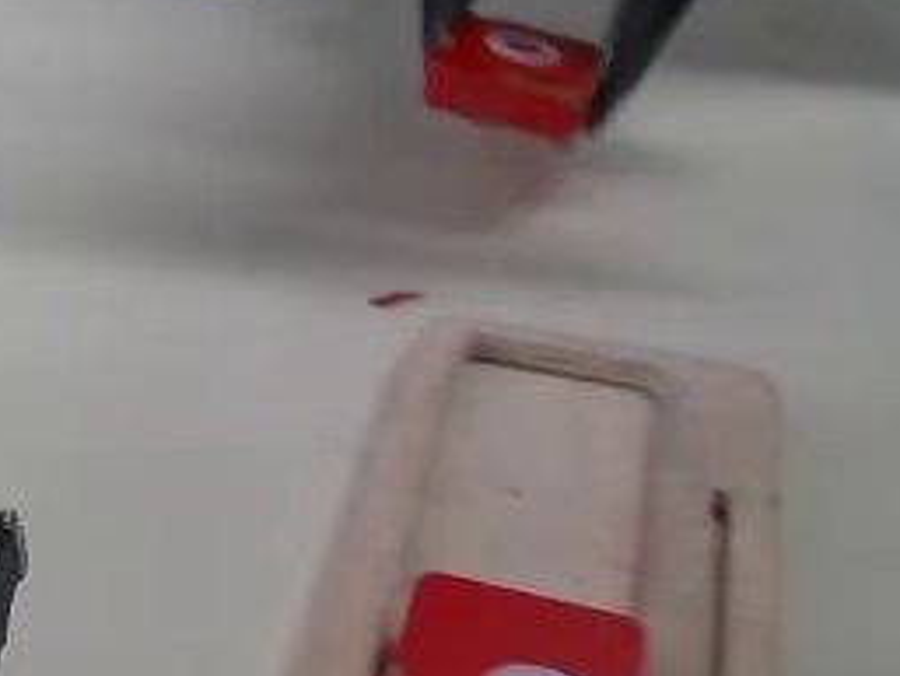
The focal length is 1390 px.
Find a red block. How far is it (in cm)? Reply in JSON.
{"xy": [495, 71], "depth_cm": 27.5}
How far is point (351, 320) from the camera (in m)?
0.240
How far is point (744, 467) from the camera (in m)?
0.215
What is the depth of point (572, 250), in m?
0.261
